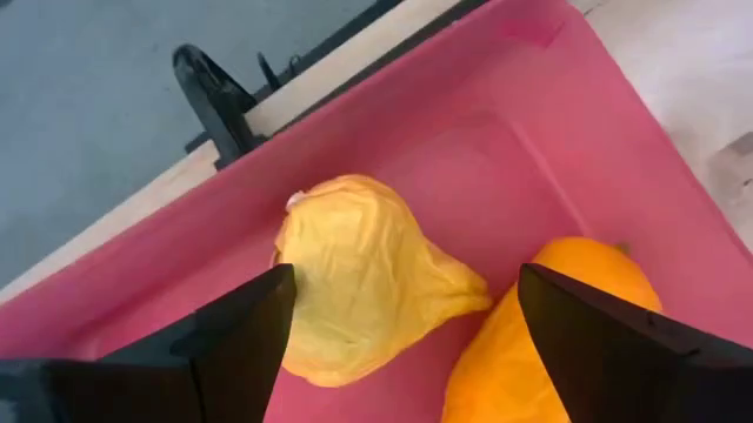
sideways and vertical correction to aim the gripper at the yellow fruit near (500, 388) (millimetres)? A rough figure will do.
30 to the right, then 41 down
